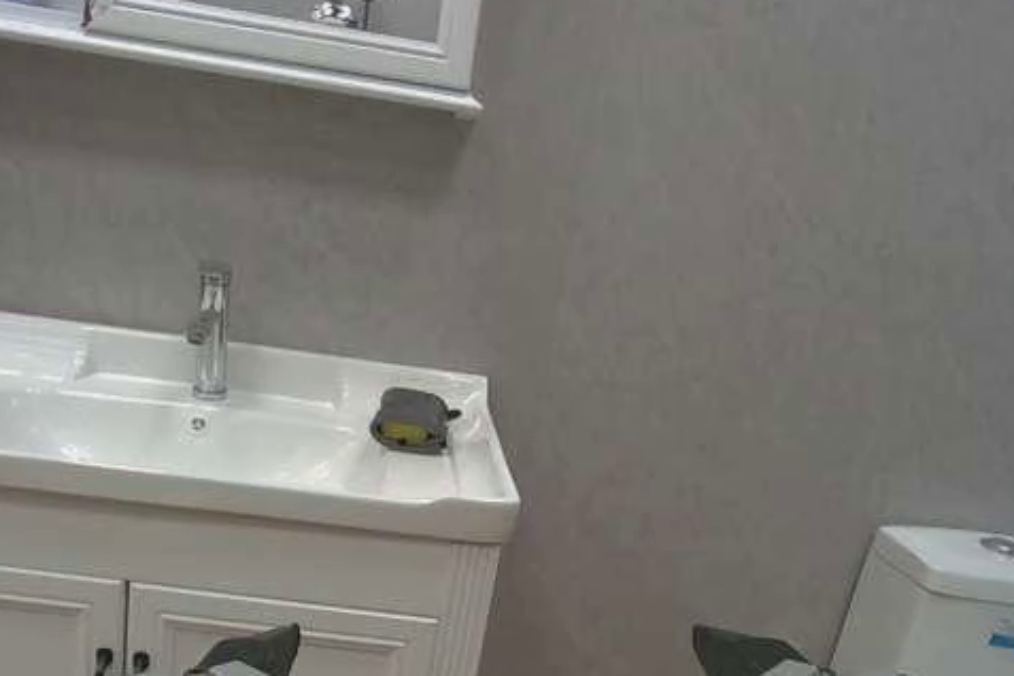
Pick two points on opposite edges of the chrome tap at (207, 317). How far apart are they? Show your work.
True span ≈ 19.9 cm
Endpoints: (204, 400), (210, 262)
Apparent span = sqrt((210 - 204)^2 + (400 - 262)^2) = 138 px
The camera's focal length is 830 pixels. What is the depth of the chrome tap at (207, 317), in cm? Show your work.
Distance = focal length * true span / apparent span = 830 * 19.9 / 138 = 119.7 cm
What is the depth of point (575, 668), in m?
1.46
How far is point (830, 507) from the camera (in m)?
1.39
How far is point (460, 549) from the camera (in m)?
0.87
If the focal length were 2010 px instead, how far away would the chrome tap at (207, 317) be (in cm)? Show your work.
Distance = focal length * true span / apparent span = 2010 * 19.9 / 138 = 289.8 cm
